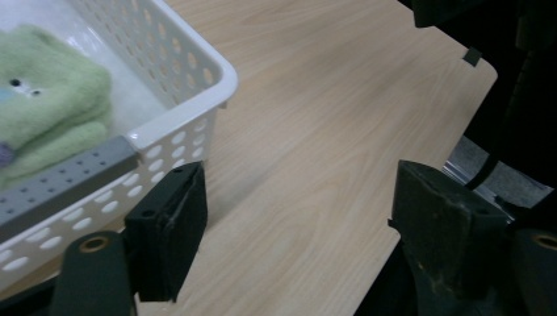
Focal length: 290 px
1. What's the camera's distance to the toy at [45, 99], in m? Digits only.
0.159
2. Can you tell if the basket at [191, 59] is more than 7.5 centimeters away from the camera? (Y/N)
Y
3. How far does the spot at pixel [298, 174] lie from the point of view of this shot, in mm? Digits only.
228
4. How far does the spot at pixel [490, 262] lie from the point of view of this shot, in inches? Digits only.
2.5
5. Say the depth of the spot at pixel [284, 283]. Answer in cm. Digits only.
18.1
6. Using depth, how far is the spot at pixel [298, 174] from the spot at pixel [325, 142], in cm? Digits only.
4.5
